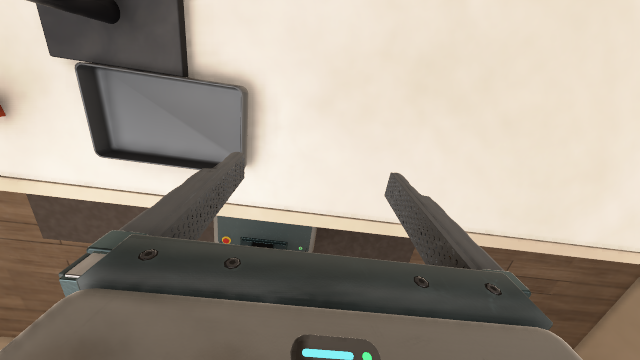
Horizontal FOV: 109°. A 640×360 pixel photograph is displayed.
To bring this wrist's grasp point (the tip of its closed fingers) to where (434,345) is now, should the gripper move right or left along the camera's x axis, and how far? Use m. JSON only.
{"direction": "right", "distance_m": 0.029}

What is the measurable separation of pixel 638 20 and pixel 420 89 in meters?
0.27

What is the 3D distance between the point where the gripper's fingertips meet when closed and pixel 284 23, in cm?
21.0

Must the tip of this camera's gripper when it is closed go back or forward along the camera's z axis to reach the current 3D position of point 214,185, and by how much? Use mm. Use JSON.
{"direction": "back", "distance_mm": 68}

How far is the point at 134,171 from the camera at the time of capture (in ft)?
1.18

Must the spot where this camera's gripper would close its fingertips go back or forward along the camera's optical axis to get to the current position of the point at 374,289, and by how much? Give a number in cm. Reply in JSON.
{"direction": "back", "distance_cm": 14.1}

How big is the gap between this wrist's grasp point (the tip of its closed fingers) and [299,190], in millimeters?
173

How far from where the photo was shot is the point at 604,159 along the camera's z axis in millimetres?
364

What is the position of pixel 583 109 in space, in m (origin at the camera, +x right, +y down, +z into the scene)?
(0.379, -0.102, 0.333)

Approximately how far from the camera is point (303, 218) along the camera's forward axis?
392 mm

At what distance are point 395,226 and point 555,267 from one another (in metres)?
2.16

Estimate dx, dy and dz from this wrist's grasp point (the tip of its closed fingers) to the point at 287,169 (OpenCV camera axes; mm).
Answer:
(-49, -12, 154)

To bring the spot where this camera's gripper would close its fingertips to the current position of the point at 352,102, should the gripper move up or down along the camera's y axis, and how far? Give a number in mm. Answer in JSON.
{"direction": "up", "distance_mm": 104}

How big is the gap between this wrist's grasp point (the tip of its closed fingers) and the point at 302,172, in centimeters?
15.9

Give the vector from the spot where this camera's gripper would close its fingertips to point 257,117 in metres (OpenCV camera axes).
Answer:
(-0.087, -0.085, 0.123)

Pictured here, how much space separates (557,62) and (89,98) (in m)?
0.62

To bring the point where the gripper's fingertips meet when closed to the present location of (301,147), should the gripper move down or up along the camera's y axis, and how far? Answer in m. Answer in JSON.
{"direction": "up", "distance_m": 0.045}

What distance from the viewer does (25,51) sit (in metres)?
0.29

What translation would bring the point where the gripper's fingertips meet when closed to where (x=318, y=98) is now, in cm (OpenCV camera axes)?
(0.0, -10.9, 11.4)

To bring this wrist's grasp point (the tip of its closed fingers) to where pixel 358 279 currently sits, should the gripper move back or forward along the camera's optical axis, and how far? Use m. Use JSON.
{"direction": "back", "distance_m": 0.138}
